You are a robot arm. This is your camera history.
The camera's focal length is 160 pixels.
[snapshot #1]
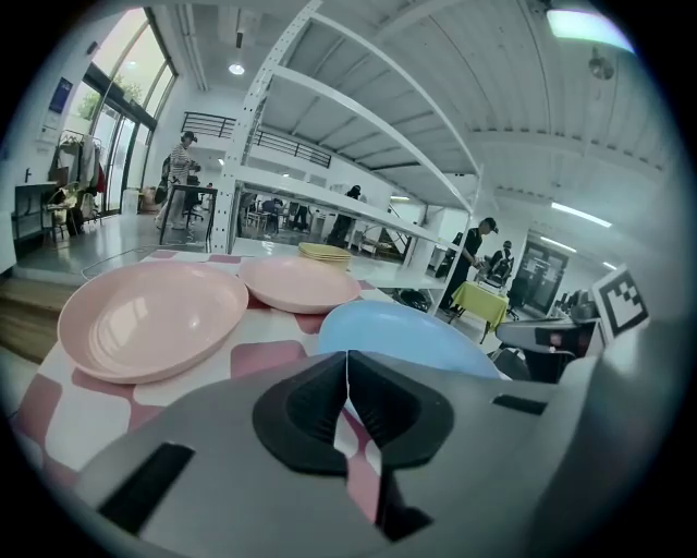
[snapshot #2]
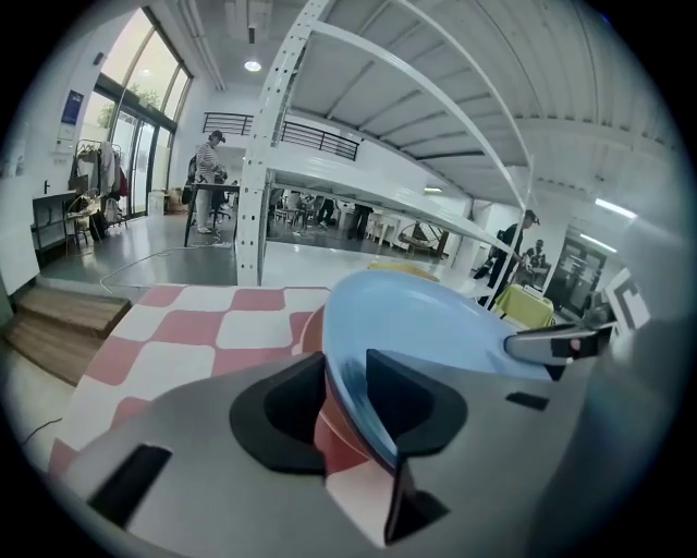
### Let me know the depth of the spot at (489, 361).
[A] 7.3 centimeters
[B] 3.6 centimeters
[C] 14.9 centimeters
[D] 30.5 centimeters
C

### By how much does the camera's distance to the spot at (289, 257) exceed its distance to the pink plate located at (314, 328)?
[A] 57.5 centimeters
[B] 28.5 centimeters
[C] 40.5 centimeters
A

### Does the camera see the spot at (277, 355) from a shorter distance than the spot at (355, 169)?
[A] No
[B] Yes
B

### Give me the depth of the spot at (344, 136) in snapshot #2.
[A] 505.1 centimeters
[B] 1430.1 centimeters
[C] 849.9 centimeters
A

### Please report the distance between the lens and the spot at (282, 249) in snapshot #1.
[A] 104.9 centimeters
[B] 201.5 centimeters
A

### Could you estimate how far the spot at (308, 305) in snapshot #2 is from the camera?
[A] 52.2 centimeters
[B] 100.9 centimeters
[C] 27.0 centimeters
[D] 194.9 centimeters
C

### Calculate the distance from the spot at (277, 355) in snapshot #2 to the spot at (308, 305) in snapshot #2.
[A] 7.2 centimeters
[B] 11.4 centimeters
B

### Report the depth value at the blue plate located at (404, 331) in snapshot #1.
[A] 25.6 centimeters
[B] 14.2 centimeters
A

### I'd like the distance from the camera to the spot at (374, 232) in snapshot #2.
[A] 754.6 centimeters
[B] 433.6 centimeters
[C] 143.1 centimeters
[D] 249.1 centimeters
B

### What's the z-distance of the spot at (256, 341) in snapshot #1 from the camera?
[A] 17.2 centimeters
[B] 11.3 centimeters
A

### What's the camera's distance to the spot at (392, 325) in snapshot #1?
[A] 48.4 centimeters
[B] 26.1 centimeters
B

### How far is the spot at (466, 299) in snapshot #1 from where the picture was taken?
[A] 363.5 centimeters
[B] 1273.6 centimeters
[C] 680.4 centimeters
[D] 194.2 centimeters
D

